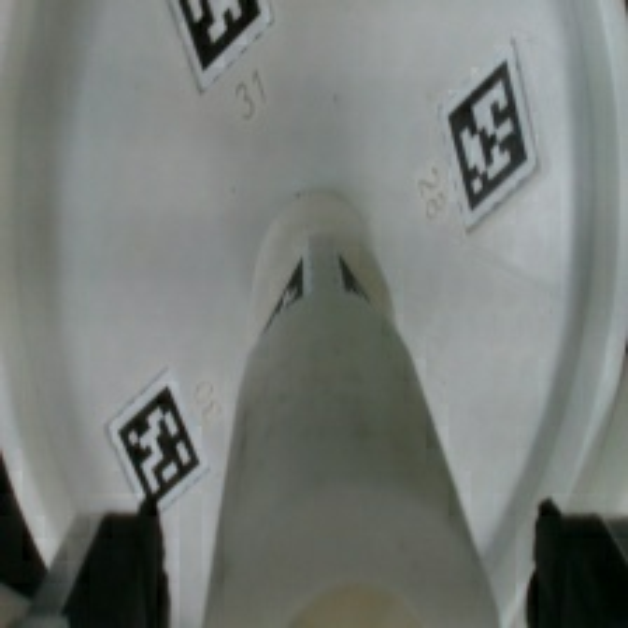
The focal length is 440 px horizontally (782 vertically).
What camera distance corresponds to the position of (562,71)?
0.444 ft

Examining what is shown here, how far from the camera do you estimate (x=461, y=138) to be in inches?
5.48

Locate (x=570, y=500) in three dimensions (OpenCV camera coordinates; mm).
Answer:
(87, 37, 154)

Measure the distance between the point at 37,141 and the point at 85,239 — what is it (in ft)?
0.066

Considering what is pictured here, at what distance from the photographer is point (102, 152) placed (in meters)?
0.133

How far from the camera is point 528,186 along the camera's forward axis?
0.143 m

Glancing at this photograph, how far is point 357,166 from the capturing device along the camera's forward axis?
0.139 m

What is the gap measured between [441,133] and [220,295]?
0.076 meters

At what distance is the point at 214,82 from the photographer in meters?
0.131

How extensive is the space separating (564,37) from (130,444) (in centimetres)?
15.7

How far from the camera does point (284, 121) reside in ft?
0.442

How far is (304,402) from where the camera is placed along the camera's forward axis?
7.3cm

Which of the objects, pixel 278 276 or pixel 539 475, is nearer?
pixel 278 276

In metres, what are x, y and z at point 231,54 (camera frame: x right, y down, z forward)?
(-0.026, -0.042, 0.130)

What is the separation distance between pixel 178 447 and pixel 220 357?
0.024 metres

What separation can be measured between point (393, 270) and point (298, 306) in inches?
2.47

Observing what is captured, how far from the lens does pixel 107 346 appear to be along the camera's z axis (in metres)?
0.145

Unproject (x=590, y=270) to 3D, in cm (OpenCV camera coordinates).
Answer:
(8.8, -0.7, 14.3)

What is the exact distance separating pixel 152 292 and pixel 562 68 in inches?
5.24

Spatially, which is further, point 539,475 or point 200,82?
point 539,475
